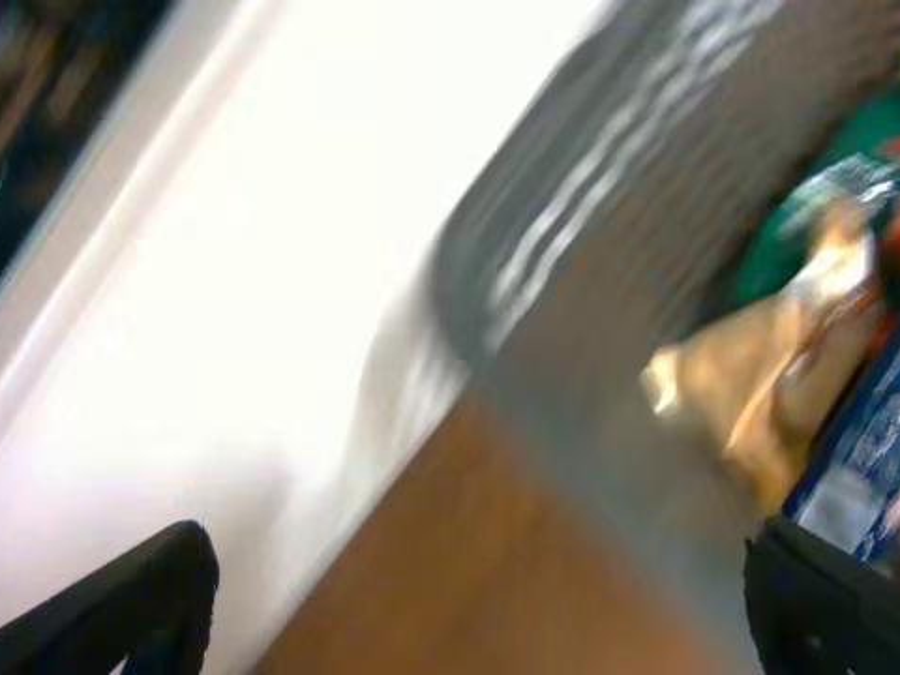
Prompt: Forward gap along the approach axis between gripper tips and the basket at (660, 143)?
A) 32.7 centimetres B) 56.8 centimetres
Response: A

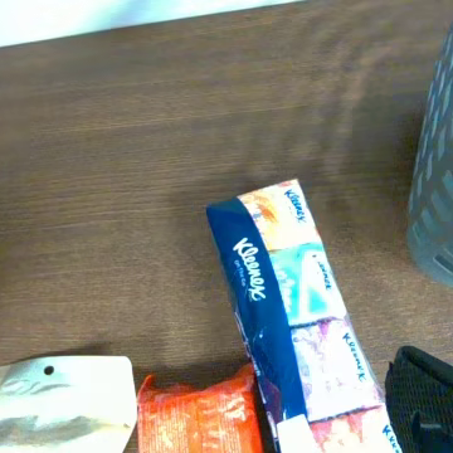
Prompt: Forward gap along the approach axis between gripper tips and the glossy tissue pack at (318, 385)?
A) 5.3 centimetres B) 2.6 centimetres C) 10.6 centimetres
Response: C

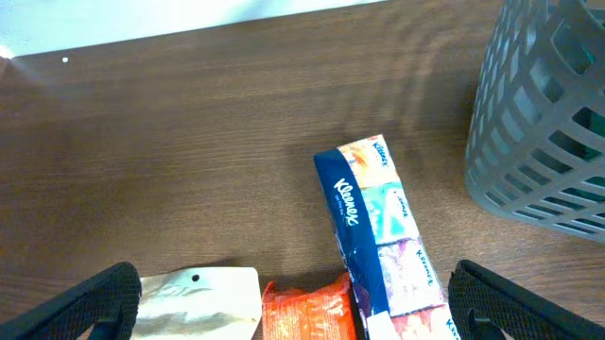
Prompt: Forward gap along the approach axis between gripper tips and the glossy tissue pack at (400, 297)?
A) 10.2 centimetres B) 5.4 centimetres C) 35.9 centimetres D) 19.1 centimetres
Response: A

